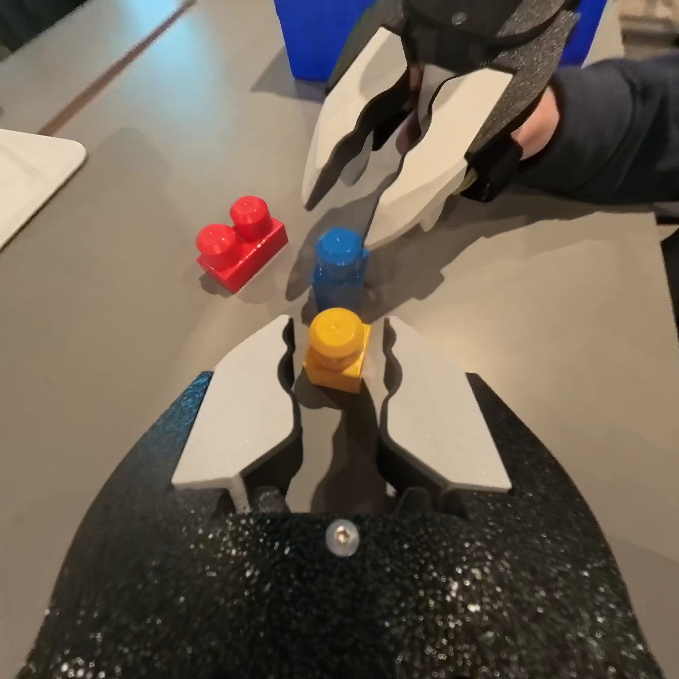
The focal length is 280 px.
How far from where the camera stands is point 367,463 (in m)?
0.17

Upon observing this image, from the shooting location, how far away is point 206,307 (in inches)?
8.36

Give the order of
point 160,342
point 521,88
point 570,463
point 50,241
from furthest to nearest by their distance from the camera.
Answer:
point 50,241 > point 160,342 > point 570,463 > point 521,88

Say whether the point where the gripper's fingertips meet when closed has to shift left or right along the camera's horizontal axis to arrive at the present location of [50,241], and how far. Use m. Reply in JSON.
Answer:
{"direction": "left", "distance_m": 0.248}

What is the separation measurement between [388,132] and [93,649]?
0.22m

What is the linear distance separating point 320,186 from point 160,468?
0.463 ft

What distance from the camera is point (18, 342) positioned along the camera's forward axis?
205 millimetres

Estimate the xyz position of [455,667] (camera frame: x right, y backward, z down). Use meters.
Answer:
(0.015, -0.037, 0.043)

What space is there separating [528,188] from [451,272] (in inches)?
4.67

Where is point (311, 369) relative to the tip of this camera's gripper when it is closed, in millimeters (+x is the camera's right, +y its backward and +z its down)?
(-16, -10, 25)

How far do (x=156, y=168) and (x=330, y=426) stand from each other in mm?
300

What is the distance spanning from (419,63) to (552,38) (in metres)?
0.06

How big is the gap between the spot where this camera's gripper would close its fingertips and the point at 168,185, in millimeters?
246

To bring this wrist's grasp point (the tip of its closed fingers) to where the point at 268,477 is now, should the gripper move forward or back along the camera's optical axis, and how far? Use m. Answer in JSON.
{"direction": "back", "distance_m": 0.076}

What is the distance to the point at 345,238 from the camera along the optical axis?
161mm

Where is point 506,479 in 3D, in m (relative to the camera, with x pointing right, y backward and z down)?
(0.037, -0.063, 0.031)

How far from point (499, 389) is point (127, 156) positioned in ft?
1.30

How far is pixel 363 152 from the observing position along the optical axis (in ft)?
0.57

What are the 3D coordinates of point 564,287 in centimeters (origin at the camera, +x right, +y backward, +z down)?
(16.4, -20.8, -3.8)

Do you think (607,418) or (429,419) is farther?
(607,418)

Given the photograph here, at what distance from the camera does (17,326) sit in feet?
0.69

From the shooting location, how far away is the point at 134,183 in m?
0.27

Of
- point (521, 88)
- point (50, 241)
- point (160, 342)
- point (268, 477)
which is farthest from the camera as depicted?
point (50, 241)

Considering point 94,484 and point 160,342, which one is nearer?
point 94,484

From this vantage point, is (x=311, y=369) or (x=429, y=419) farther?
(x=311, y=369)

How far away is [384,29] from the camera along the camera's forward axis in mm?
141

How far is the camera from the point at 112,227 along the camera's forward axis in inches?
9.80
